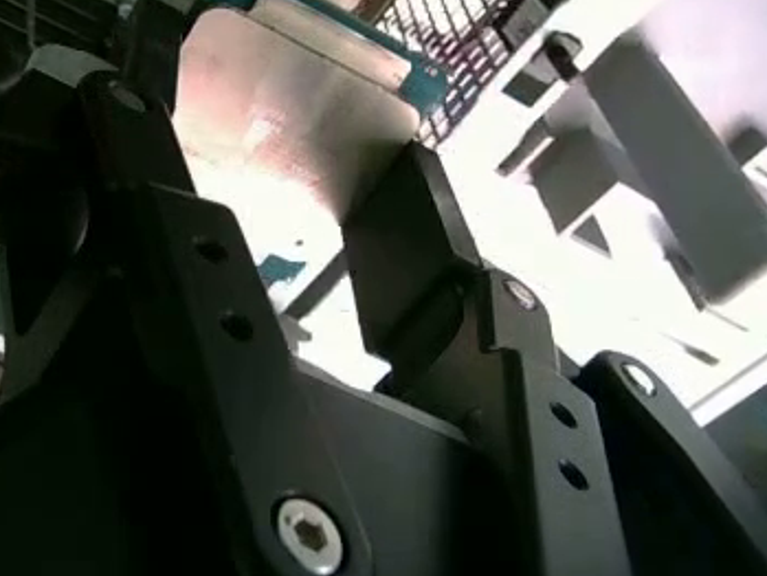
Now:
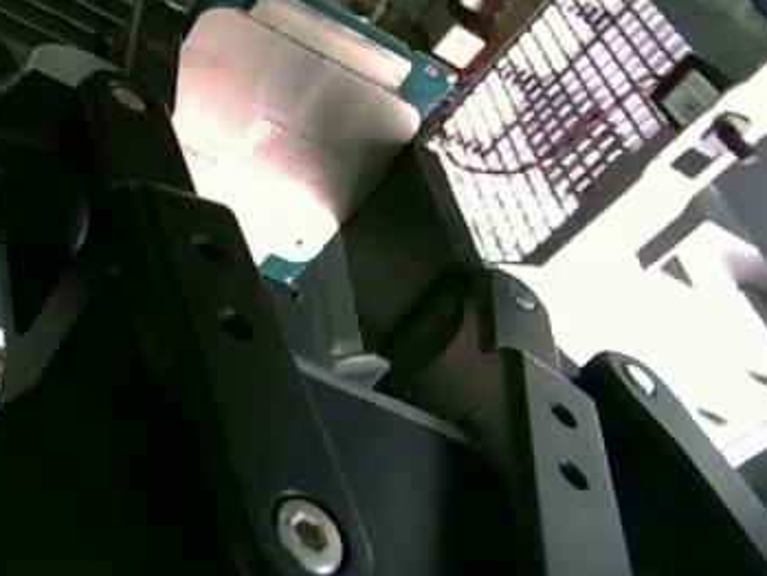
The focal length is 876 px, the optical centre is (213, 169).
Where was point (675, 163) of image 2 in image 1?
[507, 88]
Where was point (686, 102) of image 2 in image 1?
[521, 25]
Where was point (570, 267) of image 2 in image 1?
hidden
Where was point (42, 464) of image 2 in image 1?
on the gripper
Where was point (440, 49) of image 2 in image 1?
out of view
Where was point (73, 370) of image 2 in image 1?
on the gripper
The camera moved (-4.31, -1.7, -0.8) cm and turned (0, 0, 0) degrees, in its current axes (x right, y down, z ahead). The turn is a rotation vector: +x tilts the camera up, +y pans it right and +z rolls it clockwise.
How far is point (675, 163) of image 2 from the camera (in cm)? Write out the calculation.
Same point in image 1: (507, 88)
Lens distortion: small
With the camera's turn undone = (507, 88) rotated by (0, 0, 0) degrees = (507, 88)
Parallax in x = 507 − 675 = -168 px
Pixels from centre = 507 − 213 = 294 px
Depth = (focal length × move right − pixels from centre × move ahead) ÷ parallax = (876 × (-4.31) − 294 × (-0.8)) ÷ (-168) = (-3775.56 − (-235.2)) ÷ (-168) = -3540.36 ÷ (-168) = 21.1 cm
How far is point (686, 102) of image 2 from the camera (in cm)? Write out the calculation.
Same point in image 1: (521, 25)
Lens distortion: small
With the camera's turn undone = (521, 25) rotated by (0, 0, 0) degrees = (521, 25)
Parallax in x = 521 − 686 = -165 px
Pixels from centre = 521 − 213 = 308 px
Depth = (focal length × move right − pixels from centre × move ahead) ÷ parallax = (876 × (-4.31) − 308 × (-0.8)) ÷ (-165) = (-3775.56 − (-246.4)) ÷ (-165) = -3529.16 ÷ (-165) = 21.4 cm
